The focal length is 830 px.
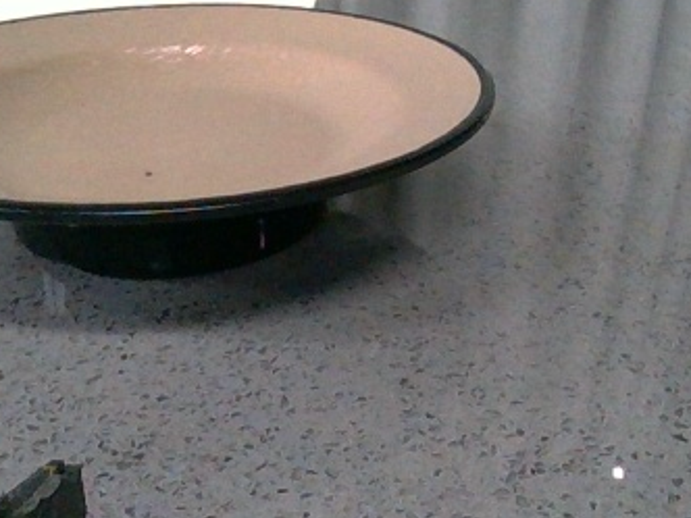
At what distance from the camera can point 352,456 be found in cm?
18.5

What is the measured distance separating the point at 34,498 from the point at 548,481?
4.79 inches

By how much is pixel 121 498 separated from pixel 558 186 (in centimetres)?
21.6

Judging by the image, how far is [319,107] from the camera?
32.8cm

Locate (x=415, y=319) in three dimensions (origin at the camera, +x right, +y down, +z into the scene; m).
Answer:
(0.020, 0.017, 0.238)

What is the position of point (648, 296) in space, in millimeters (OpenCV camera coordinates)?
(91, 11, 250)

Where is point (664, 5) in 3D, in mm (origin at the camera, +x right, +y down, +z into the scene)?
(242, -192, 638)

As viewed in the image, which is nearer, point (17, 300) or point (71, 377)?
point (71, 377)

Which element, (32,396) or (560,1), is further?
(560,1)

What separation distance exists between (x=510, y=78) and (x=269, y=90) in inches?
6.63

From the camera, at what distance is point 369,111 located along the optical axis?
312 millimetres

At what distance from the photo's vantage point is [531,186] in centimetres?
32.5

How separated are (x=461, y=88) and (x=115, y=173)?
123 mm

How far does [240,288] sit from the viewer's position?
0.831ft

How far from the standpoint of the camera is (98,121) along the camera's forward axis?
0.33 metres

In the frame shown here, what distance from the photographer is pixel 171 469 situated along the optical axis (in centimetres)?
18.0

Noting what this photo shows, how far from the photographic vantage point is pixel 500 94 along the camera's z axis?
43.3cm

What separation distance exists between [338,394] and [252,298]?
53mm

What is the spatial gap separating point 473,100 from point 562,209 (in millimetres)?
64

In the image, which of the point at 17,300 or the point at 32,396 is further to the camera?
the point at 17,300

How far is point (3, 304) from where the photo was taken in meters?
0.24

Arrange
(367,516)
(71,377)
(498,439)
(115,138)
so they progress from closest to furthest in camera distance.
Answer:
(367,516), (498,439), (71,377), (115,138)

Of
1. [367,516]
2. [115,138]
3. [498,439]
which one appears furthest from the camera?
[115,138]
